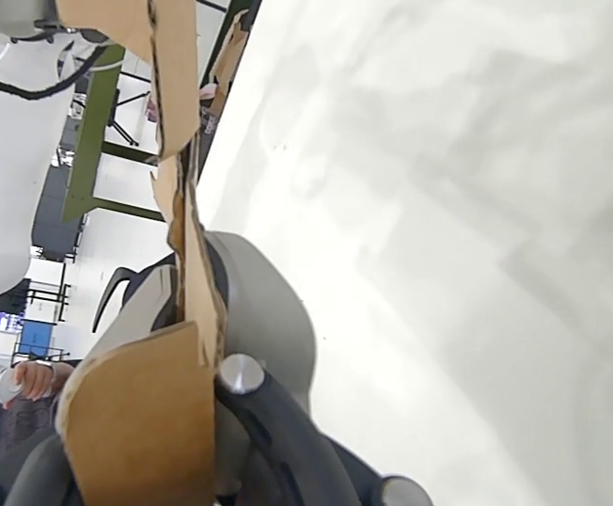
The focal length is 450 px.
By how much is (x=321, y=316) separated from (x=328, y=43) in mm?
240

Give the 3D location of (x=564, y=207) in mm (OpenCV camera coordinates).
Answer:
(112, -21, 219)

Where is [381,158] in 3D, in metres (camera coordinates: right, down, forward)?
(0.050, -0.067, 0.328)

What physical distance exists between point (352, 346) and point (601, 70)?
0.673 ft

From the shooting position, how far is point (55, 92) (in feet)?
1.08

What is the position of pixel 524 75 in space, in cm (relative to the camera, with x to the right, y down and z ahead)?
(10.8, -8.9, 24.5)

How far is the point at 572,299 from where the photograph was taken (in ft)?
0.69

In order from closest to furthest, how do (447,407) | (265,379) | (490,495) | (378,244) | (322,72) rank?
(265,379)
(490,495)
(447,407)
(378,244)
(322,72)

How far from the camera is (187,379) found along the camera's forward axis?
3.04 inches

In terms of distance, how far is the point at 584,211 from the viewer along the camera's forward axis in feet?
0.69

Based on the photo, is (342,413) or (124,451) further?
(342,413)

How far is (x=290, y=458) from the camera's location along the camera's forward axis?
7.6 cm

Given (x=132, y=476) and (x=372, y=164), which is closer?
(x=132, y=476)

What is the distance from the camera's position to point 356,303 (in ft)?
1.08

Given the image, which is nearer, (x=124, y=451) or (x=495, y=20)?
(x=124, y=451)

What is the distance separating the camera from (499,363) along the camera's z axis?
0.23 m

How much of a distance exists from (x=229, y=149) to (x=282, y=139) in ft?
0.48

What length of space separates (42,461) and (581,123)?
24.1 centimetres

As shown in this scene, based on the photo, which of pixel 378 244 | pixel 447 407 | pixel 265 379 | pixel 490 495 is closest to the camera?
pixel 265 379

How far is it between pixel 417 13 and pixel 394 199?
0.13 meters

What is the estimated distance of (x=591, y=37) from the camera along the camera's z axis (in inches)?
8.60

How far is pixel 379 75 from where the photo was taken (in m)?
0.34

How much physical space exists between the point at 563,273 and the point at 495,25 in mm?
142
